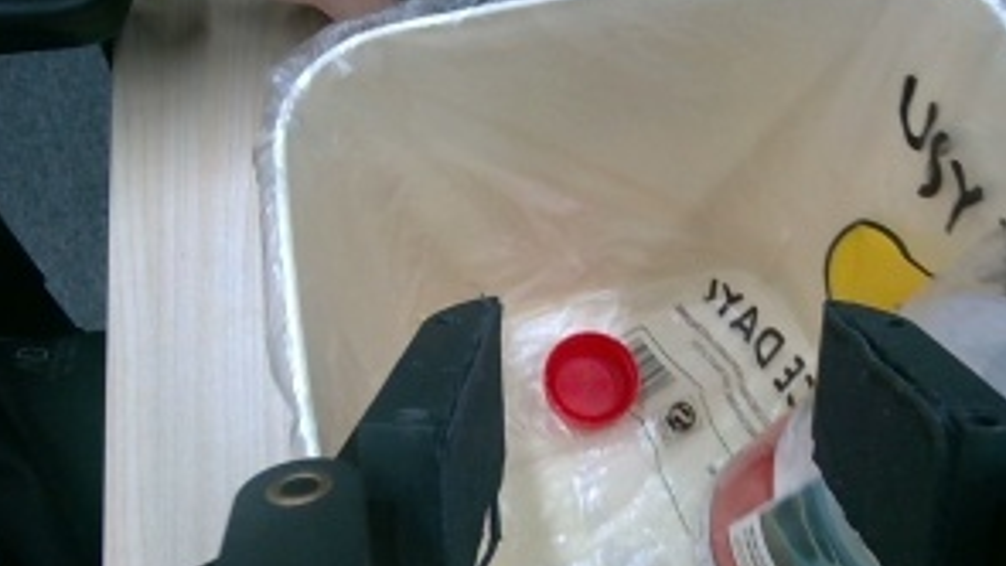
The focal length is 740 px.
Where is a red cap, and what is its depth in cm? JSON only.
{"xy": [591, 376], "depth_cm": 25.8}
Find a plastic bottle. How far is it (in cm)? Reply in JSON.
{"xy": [796, 554], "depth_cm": 15.4}
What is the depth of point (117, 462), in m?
0.247
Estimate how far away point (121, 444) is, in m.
0.250
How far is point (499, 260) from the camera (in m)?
0.232
